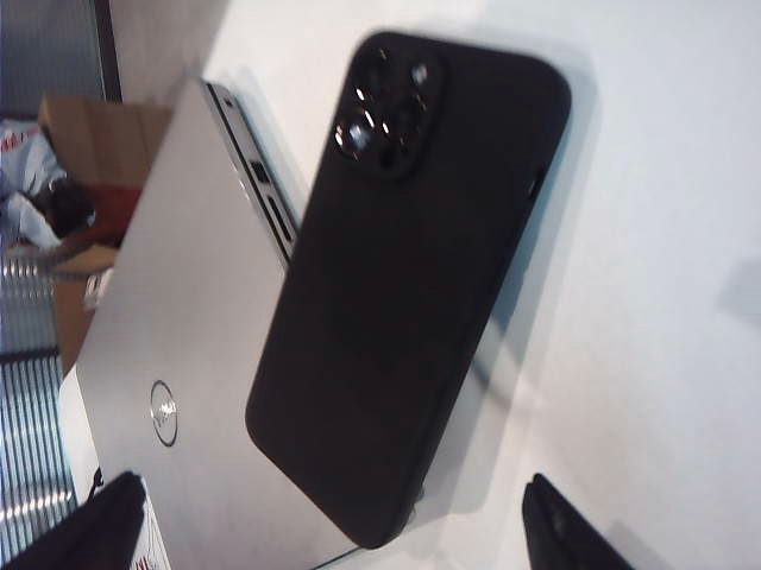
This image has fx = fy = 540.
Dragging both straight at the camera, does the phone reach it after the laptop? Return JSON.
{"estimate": "no"}
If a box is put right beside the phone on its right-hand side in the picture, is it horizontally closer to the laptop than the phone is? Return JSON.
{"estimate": "no"}
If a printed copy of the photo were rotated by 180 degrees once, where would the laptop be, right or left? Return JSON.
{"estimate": "right"}
